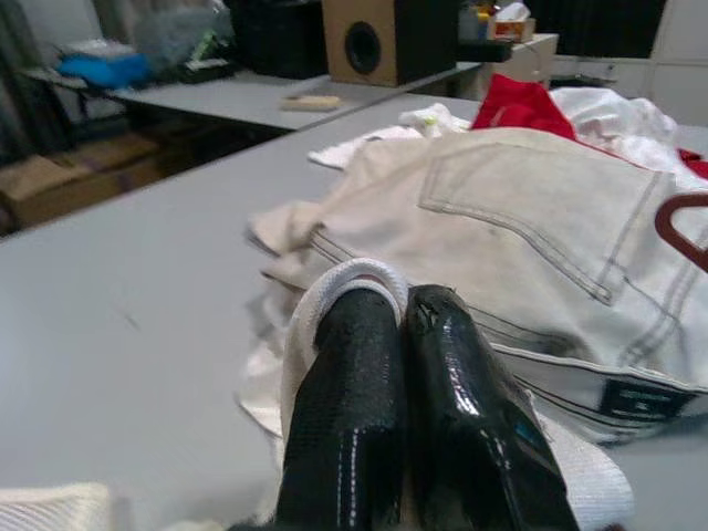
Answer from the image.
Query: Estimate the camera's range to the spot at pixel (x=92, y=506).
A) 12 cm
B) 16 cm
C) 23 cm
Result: C)
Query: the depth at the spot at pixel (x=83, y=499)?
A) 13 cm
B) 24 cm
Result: B)
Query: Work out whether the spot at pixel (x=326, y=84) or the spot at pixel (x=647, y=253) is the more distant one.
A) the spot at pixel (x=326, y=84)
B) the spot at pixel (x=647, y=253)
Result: A)
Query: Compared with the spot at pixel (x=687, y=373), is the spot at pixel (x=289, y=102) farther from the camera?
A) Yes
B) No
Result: A)
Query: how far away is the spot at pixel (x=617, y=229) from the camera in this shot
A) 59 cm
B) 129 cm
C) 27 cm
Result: C)
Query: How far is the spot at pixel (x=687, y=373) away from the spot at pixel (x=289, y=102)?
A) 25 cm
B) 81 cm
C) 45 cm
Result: B)
